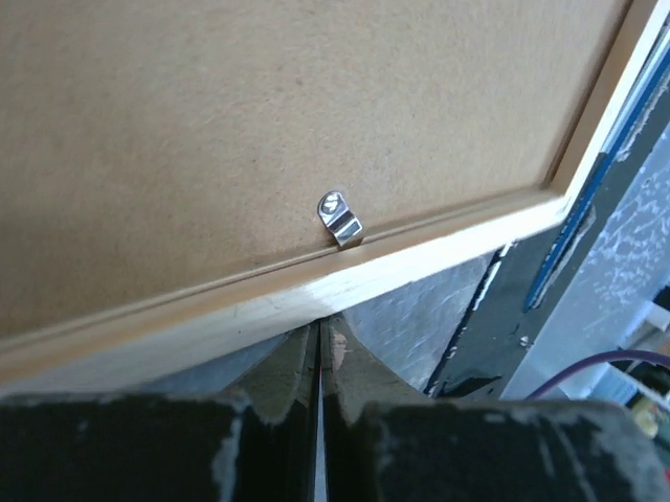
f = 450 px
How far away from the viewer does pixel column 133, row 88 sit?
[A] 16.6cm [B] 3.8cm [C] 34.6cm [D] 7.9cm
D
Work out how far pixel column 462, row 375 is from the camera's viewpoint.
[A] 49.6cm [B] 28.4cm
B
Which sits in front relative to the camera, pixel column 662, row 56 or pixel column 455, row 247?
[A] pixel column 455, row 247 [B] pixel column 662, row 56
A
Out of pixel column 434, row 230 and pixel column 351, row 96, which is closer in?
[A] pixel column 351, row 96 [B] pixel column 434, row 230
A
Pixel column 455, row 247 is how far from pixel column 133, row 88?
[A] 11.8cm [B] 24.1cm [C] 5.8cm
A
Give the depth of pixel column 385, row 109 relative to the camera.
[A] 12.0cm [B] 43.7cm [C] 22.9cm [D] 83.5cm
A
